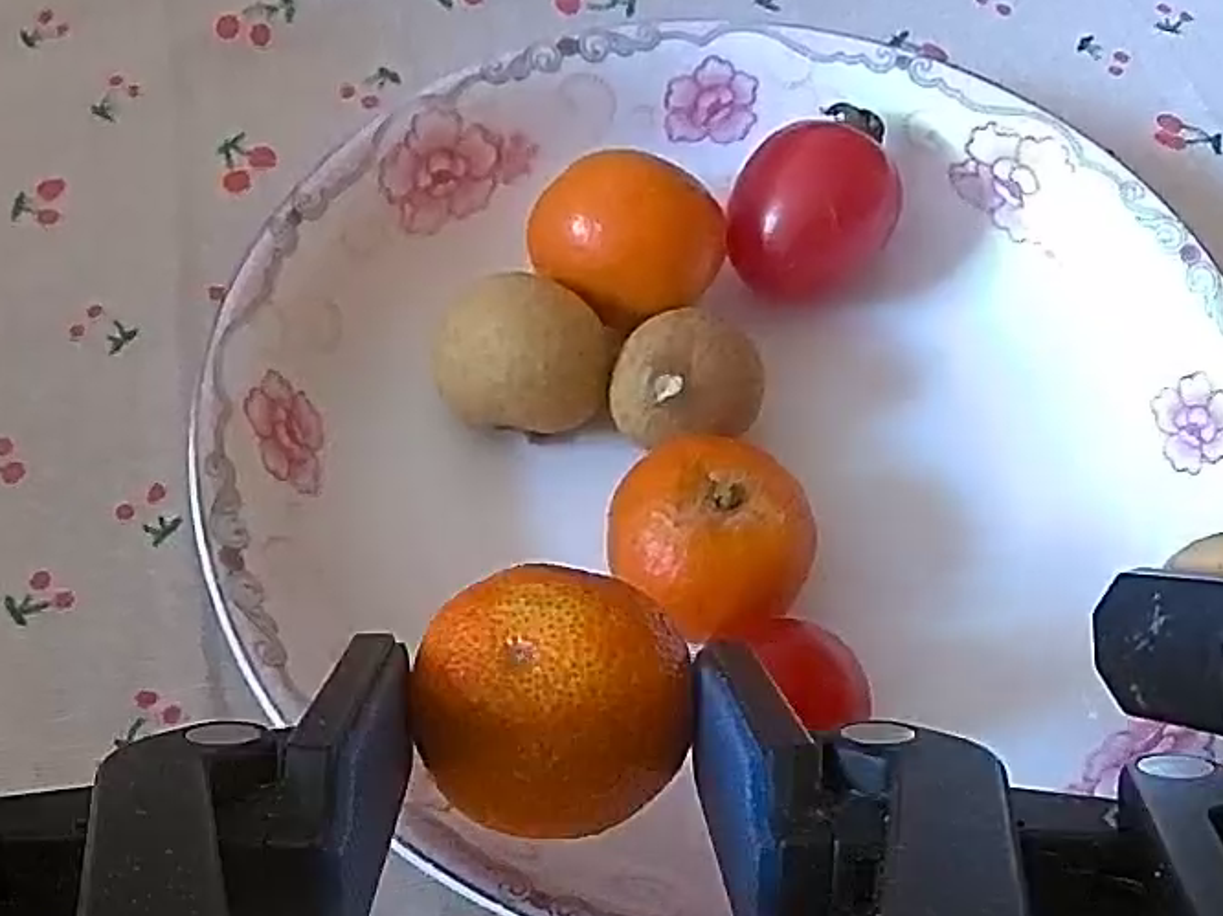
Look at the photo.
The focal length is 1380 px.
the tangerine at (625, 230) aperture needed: 33 millimeters.
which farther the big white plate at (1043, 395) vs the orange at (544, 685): The big white plate.
